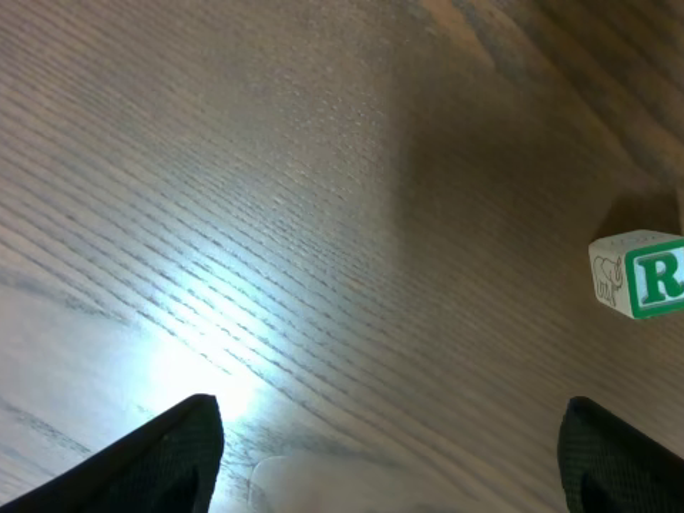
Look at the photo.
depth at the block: 18.6 cm
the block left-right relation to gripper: right
